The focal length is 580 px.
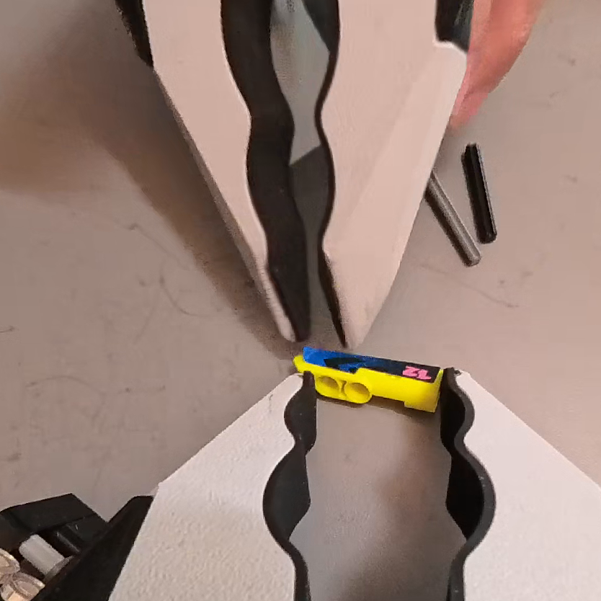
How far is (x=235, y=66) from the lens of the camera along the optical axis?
134 mm

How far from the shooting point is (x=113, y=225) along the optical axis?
18.8 cm

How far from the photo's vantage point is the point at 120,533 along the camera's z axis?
0.084 metres

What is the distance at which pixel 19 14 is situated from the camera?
23.2cm

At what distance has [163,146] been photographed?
19.9cm

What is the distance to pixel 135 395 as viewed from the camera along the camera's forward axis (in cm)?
16.1

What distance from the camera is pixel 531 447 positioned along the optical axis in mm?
96
